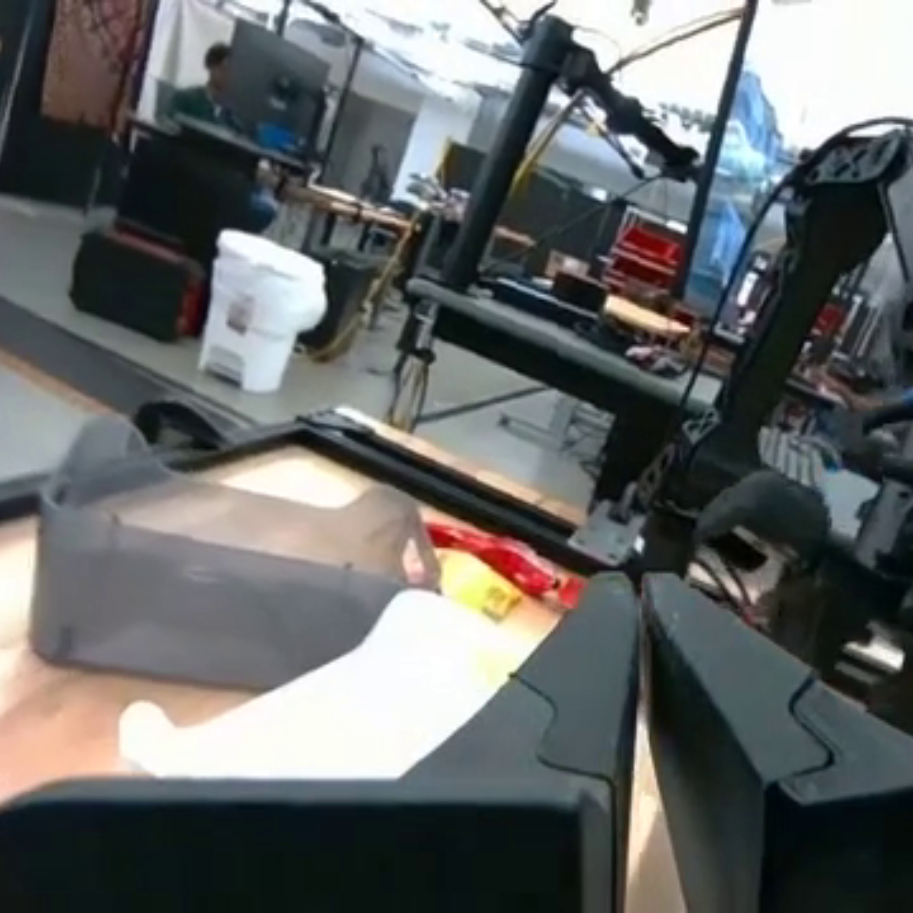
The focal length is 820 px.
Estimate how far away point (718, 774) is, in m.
0.071
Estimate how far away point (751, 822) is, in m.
0.063
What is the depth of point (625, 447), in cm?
109.8
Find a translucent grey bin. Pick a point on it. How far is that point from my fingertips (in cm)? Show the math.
Where the fingertips would meet: pixel (641, 607), depth ≈ 11.0 cm
Translucent grey bin: pixel (211, 584), depth ≈ 39.2 cm
Forward = object depth − fingertip depth = 39.2 − 11.0 = 28.2 cm
Right of the fingertips ≈ -17.9 cm
Down from the fingertips ≈ 3.9 cm
Straight-line distance = √(forward² + right² + down²) = √(28.2² + (-17.9)² + 3.9²) = 33.6 cm
